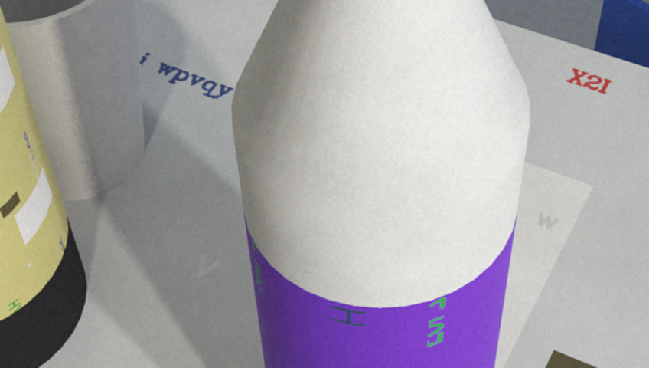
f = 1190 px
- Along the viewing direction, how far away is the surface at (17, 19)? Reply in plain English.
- About 51.9 cm from the camera.
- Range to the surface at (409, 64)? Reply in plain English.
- Depth: 26.2 cm.
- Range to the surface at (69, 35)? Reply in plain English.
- Looks like 44.4 cm.
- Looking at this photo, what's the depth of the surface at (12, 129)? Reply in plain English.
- I'd estimate 39.8 cm.
